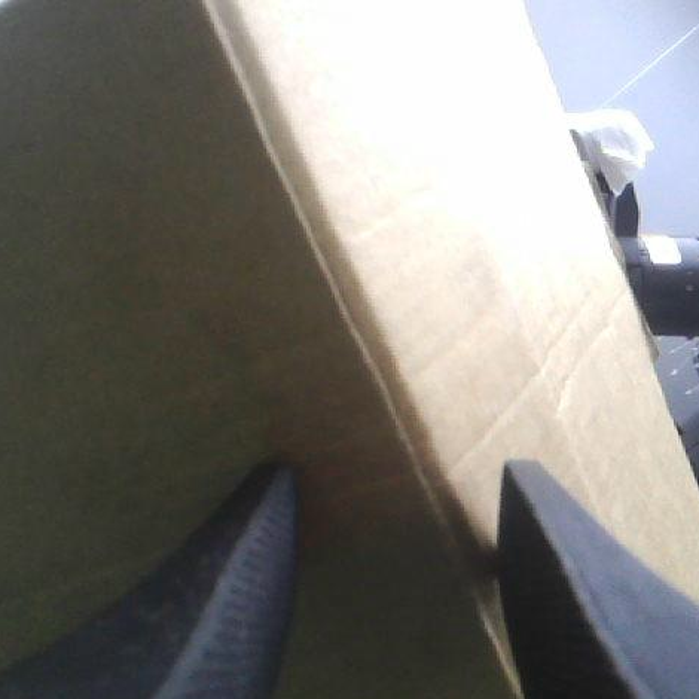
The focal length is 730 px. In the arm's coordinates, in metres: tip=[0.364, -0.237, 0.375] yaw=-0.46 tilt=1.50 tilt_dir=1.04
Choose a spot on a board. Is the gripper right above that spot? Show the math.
Board: at (149, 298)
Spot straight below the gripper: (403, 513)
Gap right in the picture ≈ -0.052 m
Gap up in the picture ≈ 0.011 m
Picture right, in the arm's axes = (cos(yaw), sin(yaw)) = (cos(-0.46), sin(-0.46)) = (0.896, -0.444)
Picture up, in the arm's axes = (-sin(yaw), cos(yaw)) = (0.444, 0.896)
Move = gap right · picture right + gap up · picture up = -0.052 · (0.896, -0.444) + 0.011 · (0.444, 0.896) = (-0.042, 0.033) m
Target = tip + move = (0.364, -0.237) + (-0.042, 0.033) = (0.322, -0.204) m
Length of the move = √((-0.042)² + 0.033²) = 0.053 m
Lined up (within 0.02 m)? 0.053 ≥ 0.02, so no
